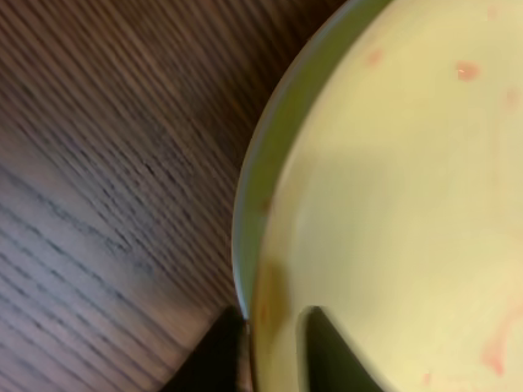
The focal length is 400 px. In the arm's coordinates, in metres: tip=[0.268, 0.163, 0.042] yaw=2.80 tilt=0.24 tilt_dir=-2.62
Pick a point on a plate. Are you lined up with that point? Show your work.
Plate: pixel (468, 183)
Where the gripper would land: (250, 237)
Offset right in the picture ≈ 0.075 m
Offset up in the picture ≈ 0.021 m
Picture right, in the arm's axes = (cos(yaw), sin(yaw)) = (cos(2.80), sin(2.80)) = (-0.942, 0.335)
Picture up, in the arm's axes = (-sin(yaw), cos(yaw)) = (-0.335, -0.942)
Move = offset right × picture right + offset up × picture up = 0.075 × (-0.942, 0.335) + 0.021 × (-0.335, -0.942) = (-0.078, 0.005) m
Target = tip + move = (0.268, 0.163) + (-0.078, 0.005) = (0.190, 0.168) m
Length of the move = √((-0.078)² + 0.005²) = 0.078 m
Lined up (within 0.02 m)? 0.078 ≥ 0.02, so no
